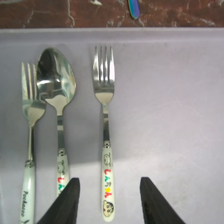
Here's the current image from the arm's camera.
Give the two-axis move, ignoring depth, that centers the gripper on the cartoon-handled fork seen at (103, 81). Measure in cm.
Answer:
left 0.7 cm / up 5.2 cm
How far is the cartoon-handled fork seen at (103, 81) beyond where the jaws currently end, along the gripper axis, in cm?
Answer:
about 7.9 cm
